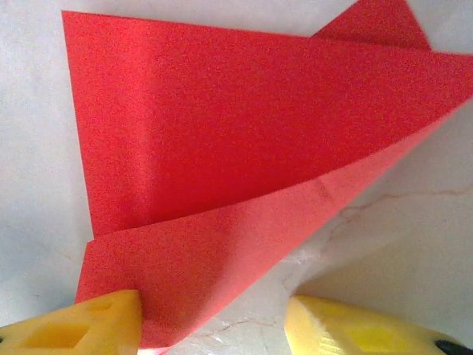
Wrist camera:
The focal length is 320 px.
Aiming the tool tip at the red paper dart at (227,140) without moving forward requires 2 mm to the right and 50 mm up.
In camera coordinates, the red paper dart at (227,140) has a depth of 74 mm.
